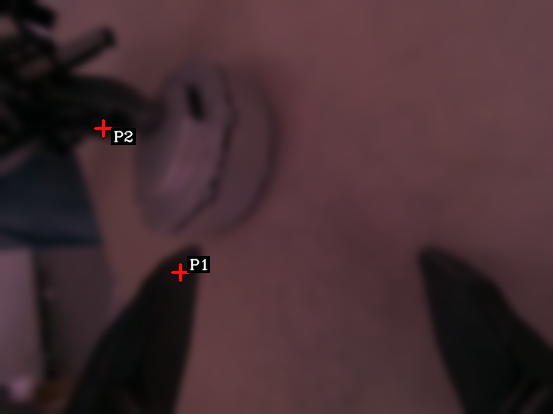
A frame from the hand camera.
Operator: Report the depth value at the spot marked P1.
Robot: 0.084 m
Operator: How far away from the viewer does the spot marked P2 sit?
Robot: 0.175 m
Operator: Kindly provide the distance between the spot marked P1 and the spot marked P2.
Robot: 0.125 m
